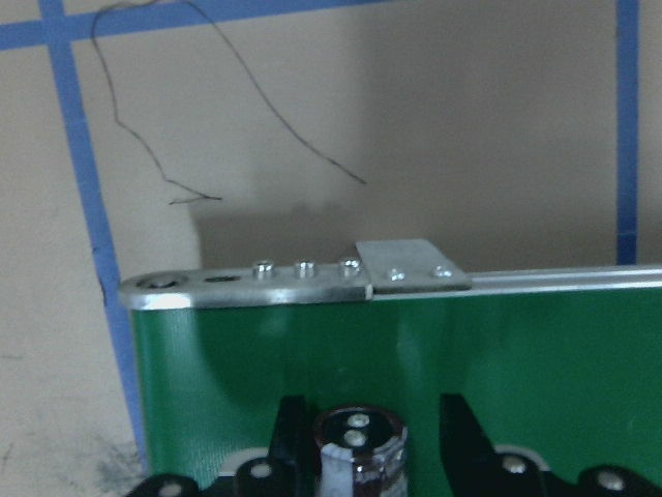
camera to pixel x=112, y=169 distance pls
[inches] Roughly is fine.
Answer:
approx. 8 in
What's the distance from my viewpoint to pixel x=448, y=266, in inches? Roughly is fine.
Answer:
approx. 7 in
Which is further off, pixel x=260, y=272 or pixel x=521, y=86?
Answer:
pixel x=521, y=86
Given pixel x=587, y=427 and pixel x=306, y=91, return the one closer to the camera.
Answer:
pixel x=587, y=427
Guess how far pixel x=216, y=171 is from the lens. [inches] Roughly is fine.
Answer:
approx. 8 in
